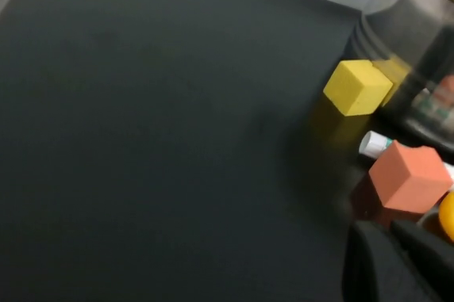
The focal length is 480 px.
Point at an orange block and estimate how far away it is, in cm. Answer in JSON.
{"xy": [410, 179], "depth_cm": 32.5}
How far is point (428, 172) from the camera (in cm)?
33.1
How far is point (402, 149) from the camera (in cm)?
34.1
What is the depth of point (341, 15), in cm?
61.4
